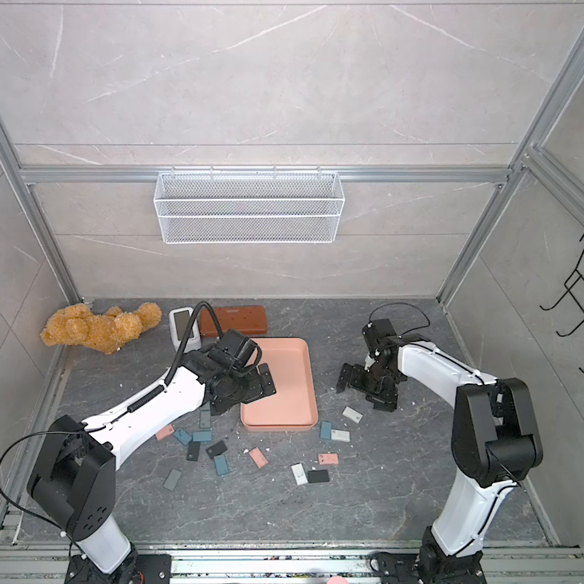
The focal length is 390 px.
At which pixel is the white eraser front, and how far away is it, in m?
(298, 470), 0.881 m
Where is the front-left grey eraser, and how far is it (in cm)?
(172, 478), 87.4 cm
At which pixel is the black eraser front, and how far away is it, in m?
(313, 475), 0.887 m
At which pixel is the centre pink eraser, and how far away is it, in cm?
(258, 458), 89.9 cm
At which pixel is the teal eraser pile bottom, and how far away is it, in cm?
(221, 466), 88.9 cm
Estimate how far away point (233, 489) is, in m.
0.863
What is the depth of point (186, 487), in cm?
86.4
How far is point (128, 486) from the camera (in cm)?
86.7
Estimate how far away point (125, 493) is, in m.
0.860
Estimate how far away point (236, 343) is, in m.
0.667
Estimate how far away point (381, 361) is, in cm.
74.7
